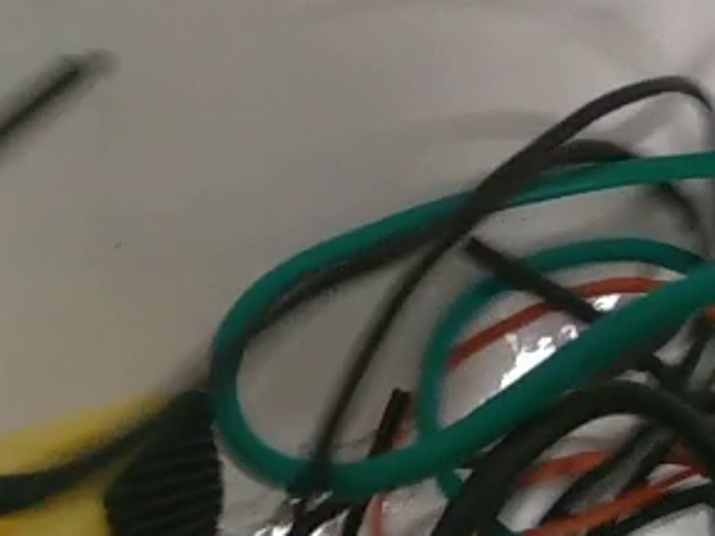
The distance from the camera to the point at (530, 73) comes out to 4.3 inches.
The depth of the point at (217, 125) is 4.0 inches.
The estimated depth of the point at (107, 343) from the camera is 4.1 inches.
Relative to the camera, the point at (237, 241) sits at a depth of 4.2 inches.
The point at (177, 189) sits 4.1 inches from the camera.
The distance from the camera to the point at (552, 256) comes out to 4.6 inches.
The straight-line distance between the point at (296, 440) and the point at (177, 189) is 1.2 inches.
